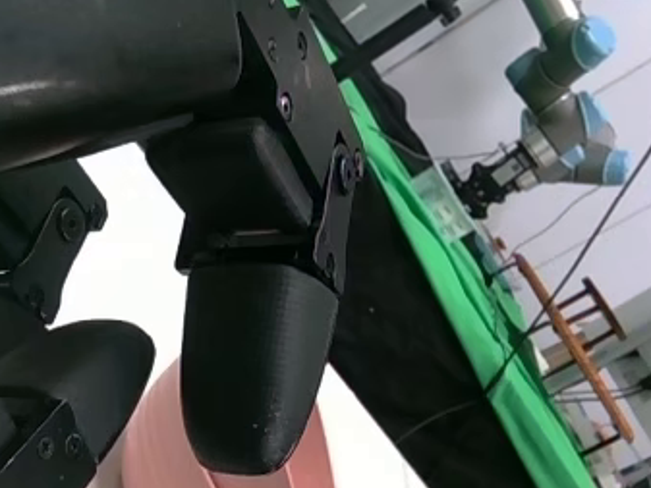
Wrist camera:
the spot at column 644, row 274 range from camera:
94.7 inches
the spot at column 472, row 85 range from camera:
86.3 inches
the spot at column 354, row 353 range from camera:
41.5 inches
